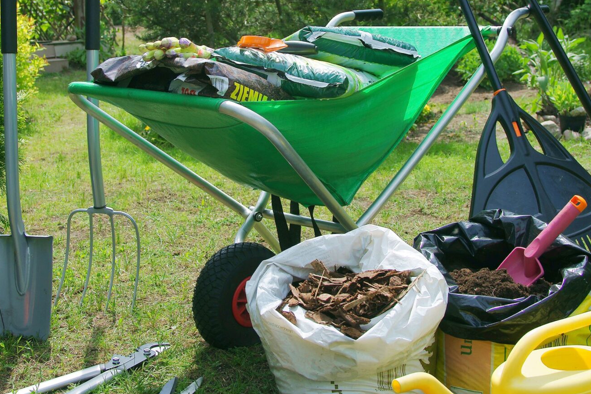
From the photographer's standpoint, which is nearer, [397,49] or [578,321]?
[578,321]

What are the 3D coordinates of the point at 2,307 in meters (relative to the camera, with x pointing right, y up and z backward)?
(-0.97, -0.36, -2.58)

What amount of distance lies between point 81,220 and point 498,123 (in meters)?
2.18

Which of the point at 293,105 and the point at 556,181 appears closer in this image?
the point at 293,105

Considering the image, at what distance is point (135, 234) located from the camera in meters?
3.49

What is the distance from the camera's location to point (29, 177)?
4580 mm

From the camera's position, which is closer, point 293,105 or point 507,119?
point 293,105

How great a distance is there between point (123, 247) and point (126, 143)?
232cm

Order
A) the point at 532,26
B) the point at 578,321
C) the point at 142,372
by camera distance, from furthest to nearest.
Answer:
the point at 532,26
the point at 142,372
the point at 578,321

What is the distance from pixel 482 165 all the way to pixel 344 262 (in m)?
0.66

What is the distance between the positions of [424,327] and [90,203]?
2.66m

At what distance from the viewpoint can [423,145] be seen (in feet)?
8.33

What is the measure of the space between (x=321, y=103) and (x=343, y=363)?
0.74m

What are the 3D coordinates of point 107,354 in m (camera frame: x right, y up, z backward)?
(-0.60, -0.50, -2.50)

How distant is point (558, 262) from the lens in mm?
2114

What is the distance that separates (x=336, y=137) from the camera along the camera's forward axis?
2320mm

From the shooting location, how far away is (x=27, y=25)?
406 centimetres

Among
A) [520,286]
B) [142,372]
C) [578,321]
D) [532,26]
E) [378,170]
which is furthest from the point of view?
[532,26]

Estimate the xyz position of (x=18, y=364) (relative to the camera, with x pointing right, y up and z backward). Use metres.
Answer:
(-0.86, -0.52, -2.44)

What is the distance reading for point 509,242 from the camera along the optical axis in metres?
2.22

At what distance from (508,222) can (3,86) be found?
1.65 meters

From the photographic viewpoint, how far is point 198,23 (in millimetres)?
5964

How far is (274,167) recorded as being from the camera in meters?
2.28
